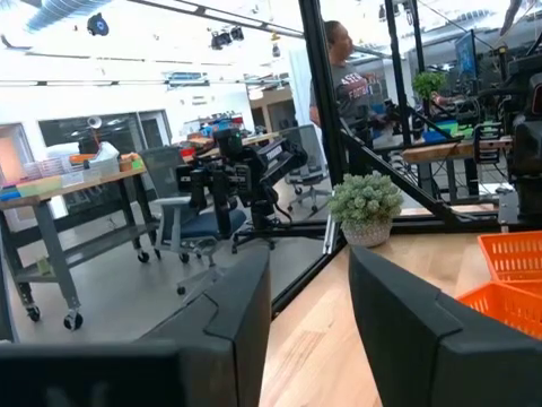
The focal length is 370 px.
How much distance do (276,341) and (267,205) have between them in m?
0.739

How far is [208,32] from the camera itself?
5.418 m

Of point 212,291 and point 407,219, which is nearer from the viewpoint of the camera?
point 212,291

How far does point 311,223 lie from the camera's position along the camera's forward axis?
1016 millimetres

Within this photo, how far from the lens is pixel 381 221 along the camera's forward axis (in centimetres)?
76.1

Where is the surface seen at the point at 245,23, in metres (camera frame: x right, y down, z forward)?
(-0.355, -2.546, 5.157)

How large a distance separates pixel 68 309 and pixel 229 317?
349.9 cm

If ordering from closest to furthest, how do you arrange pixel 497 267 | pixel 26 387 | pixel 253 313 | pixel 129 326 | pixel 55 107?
pixel 26 387 → pixel 253 313 → pixel 497 267 → pixel 129 326 → pixel 55 107

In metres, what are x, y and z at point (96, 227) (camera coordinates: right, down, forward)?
(-1.638, 0.228, 3.476)

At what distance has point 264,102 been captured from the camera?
544.2cm

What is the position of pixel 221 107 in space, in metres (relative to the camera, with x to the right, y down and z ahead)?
(-0.740, -1.449, 5.574)

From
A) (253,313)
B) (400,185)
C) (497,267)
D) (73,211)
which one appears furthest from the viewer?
(73,211)

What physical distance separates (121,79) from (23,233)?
2.735 meters

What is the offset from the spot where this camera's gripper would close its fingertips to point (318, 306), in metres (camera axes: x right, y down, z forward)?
(0.061, 0.142, 0.457)

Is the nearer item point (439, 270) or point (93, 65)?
point (439, 270)

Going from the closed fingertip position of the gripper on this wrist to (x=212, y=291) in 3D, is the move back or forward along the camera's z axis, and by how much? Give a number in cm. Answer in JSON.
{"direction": "back", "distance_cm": 3.5}

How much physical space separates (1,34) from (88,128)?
1.343m

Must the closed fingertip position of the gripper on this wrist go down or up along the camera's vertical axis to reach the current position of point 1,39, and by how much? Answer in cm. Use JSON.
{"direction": "up", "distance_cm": 192.6}

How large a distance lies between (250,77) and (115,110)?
1.976 metres

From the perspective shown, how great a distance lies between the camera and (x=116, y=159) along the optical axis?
10.576ft

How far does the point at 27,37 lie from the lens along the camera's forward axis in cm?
430.1

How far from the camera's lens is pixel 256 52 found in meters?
5.491

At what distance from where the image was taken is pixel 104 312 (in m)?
3.024

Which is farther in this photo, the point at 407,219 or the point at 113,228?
the point at 113,228

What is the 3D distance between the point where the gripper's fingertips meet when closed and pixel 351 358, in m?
0.360

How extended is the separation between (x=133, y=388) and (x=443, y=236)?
81.1 centimetres

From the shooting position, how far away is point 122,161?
3.274m
